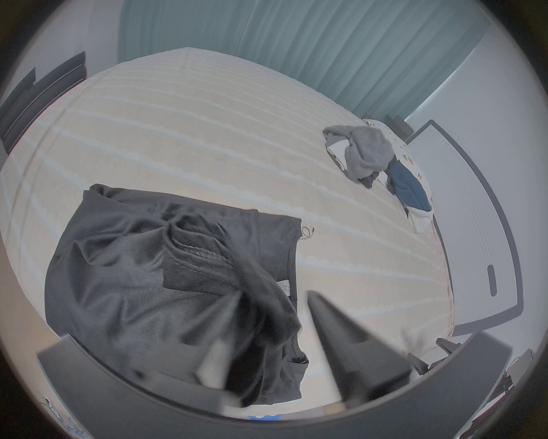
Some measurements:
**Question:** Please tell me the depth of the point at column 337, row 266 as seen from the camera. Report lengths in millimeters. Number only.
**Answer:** 223

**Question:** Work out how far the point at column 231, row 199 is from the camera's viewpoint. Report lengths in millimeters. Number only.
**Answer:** 202

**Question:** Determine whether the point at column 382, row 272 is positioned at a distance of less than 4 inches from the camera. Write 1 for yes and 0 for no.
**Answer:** 0

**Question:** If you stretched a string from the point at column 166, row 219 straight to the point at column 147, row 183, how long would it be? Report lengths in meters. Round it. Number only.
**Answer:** 0.09

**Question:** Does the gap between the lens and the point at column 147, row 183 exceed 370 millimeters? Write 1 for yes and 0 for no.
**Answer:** 0

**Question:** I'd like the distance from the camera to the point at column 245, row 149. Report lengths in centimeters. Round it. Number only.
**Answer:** 26

